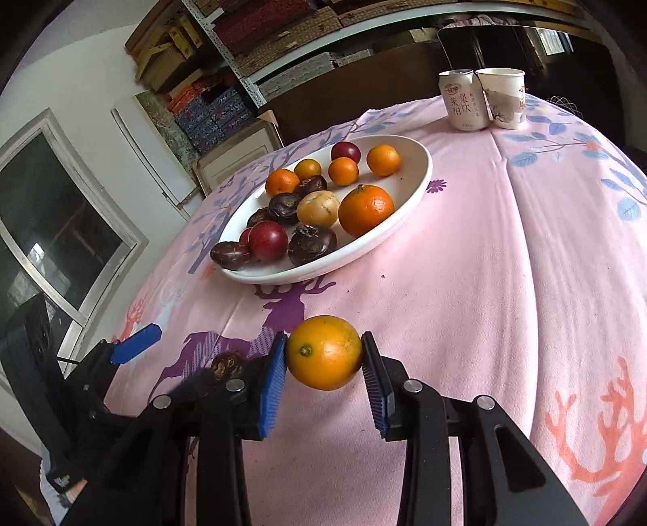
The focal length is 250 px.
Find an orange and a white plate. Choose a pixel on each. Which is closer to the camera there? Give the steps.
Orange: at (324, 347), depth ≈ 10.2 cm
White plate: at (407, 185), depth ≈ 23.2 cm
Compare the depths: 10.2 < 23.2
Closer to the camera: orange
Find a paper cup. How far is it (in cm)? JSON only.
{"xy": [510, 119], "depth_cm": 21.4}
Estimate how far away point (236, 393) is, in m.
0.071
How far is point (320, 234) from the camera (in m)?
0.197
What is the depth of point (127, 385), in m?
0.253
